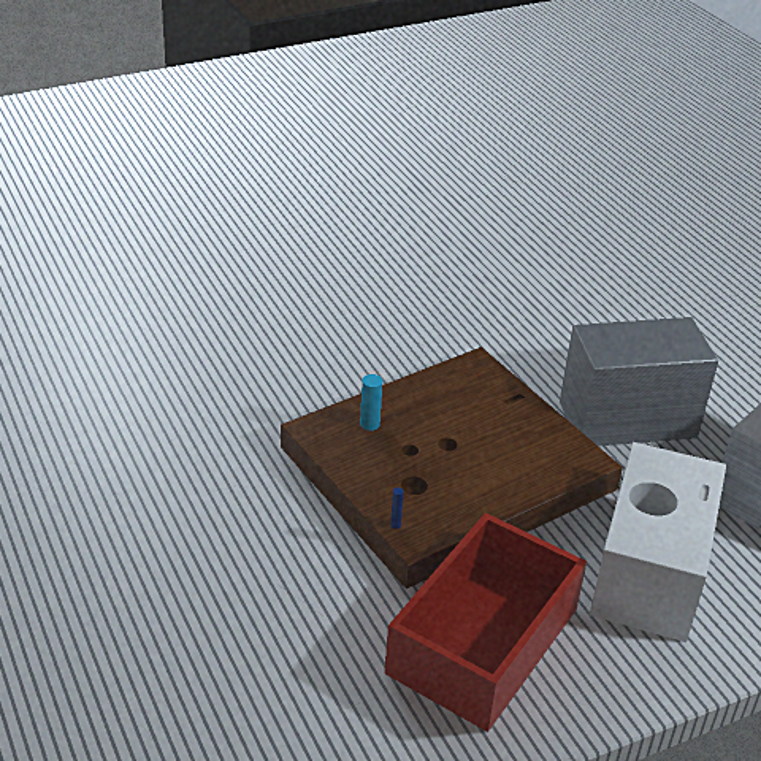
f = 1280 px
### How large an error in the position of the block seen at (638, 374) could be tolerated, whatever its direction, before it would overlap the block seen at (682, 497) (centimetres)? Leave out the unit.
7

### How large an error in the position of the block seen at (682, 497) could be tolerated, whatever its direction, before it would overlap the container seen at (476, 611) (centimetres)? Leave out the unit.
1

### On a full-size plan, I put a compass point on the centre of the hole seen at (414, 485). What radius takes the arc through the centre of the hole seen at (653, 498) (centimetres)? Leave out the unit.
18

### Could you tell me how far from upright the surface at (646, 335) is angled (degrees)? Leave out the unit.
90

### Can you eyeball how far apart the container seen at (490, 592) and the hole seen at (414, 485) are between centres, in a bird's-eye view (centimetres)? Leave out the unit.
14

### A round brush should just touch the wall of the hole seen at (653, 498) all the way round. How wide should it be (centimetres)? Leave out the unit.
4

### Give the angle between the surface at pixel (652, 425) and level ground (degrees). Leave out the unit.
90

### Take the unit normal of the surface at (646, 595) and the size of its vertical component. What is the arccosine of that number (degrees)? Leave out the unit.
90

